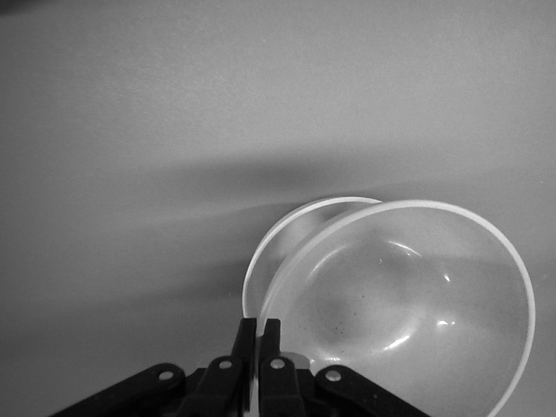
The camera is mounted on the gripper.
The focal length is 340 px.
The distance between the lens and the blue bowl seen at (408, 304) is 20.4 centimeters.
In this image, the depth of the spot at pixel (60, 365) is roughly 26.0 centimeters.
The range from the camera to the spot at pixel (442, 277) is 19.3 centimeters.
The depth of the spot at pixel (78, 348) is 25.9 centimeters.
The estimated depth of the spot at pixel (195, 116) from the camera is 22.8 centimeters.
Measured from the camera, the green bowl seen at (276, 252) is 22.9 centimeters away.
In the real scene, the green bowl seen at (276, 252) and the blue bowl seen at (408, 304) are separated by 8.9 centimeters, point to point.
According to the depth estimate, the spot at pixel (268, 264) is 22.8 centimeters from the camera.
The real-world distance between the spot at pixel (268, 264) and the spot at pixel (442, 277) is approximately 10.7 centimeters.
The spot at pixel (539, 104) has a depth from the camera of 26.3 centimeters.
